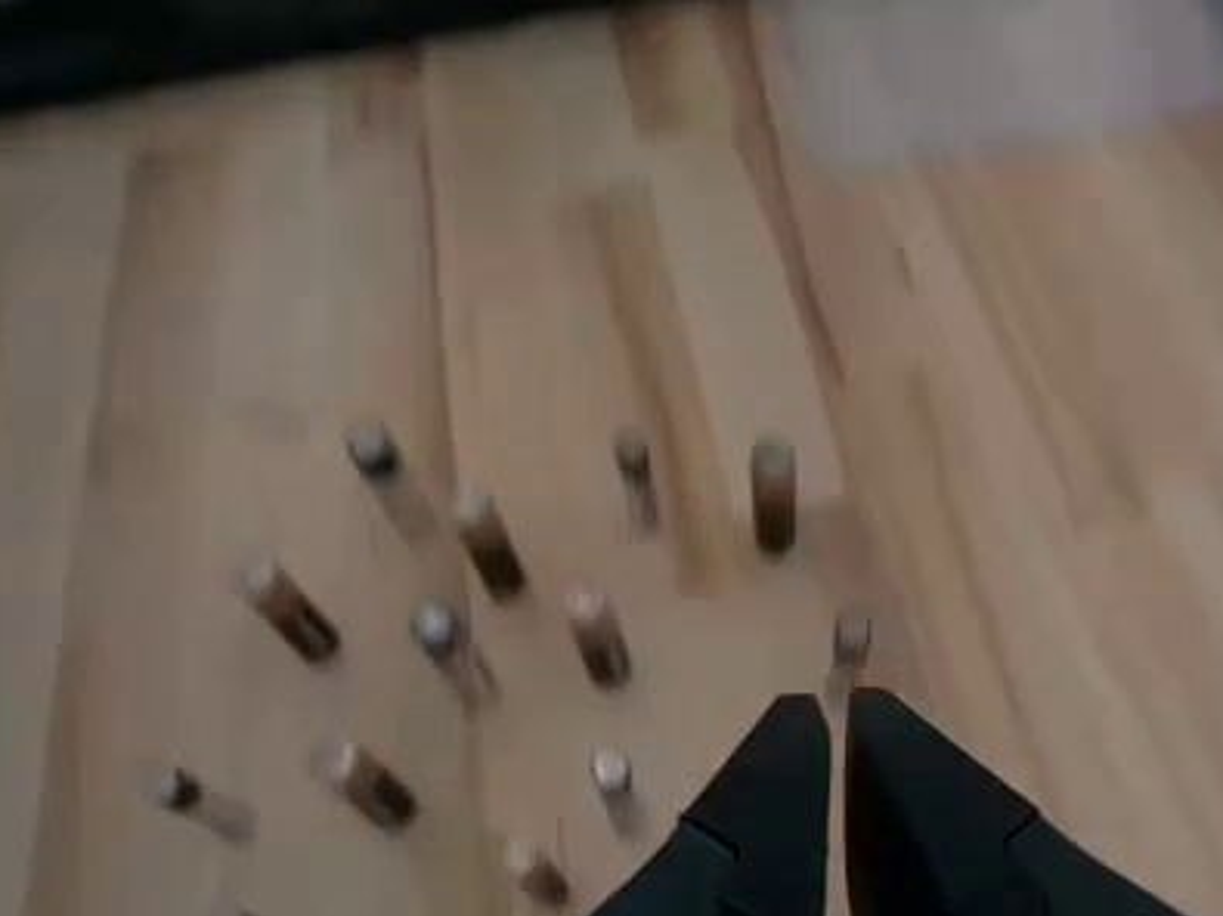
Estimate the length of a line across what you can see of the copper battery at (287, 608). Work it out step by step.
True span ≈ 3.6 cm
Endpoints: (249, 567), (333, 658)
Apparent span = √((333 - 249)² + (658 - 567)²) = 124 px
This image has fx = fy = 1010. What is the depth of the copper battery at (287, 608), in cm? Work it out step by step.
Distance = focal length × true span / apparent span = 1010 × 3.6 / 124 = 29.3 cm
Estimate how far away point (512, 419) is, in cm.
34.0
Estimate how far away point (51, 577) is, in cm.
32.0
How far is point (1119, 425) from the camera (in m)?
0.33
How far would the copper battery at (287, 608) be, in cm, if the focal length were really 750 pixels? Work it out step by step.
Distance = focal length × true span / apparent span = 750 × 3.6 / 124 = 21.8 cm
